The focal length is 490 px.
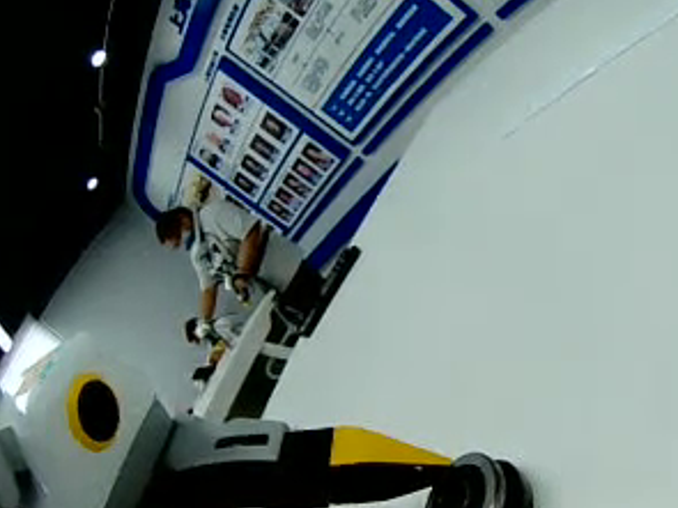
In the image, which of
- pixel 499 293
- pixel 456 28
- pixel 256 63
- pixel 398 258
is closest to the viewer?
pixel 499 293

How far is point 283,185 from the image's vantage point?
3582mm

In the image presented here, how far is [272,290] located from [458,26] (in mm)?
1553

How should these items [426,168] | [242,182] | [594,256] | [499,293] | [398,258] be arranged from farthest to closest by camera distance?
[242,182]
[426,168]
[398,258]
[499,293]
[594,256]

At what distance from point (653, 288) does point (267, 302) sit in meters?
2.192

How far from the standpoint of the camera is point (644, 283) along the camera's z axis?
15.8 cm

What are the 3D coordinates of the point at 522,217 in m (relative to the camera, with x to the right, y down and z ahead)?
(0.118, -0.025, 0.300)

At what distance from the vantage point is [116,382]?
0.572ft

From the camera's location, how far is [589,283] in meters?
0.191

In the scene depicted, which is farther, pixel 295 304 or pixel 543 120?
pixel 295 304

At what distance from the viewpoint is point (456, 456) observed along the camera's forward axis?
7.96 inches

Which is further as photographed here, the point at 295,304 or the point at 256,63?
the point at 256,63

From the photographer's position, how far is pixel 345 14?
2.326m

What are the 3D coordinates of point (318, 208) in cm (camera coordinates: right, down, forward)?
(-16.1, -33.7, 361.1)

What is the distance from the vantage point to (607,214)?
0.689ft

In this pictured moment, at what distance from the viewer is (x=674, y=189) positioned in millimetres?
174

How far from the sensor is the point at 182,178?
408.5 centimetres

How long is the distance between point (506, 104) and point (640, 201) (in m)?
0.382

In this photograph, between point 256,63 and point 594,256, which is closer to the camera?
point 594,256

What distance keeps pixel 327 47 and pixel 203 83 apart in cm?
108.4

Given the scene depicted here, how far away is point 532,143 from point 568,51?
193 mm

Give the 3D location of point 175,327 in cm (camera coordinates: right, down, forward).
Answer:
(-163.8, 66.0, 457.2)

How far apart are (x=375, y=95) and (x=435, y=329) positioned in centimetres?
251.3
